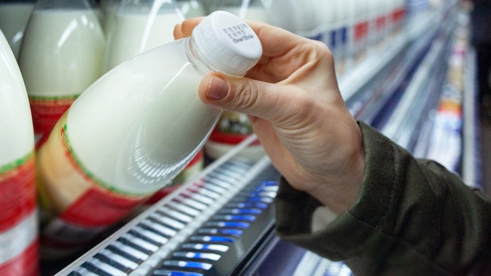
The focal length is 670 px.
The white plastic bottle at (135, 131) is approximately 9 cm in width.
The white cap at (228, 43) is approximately 4 cm in width.
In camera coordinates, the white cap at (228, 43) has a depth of 42 cm.
